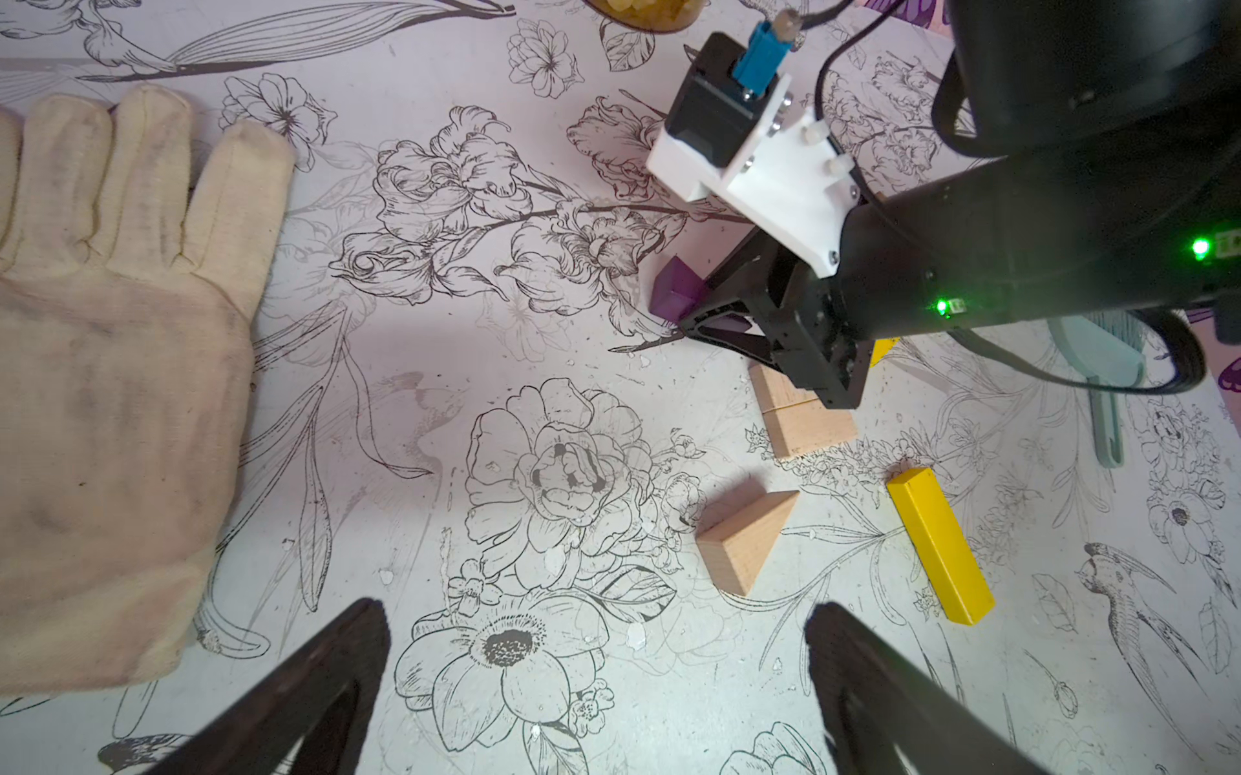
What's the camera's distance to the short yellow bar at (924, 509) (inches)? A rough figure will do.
Its depth is about 11 in.
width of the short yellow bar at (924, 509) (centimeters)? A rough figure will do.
Approximately 3 cm.
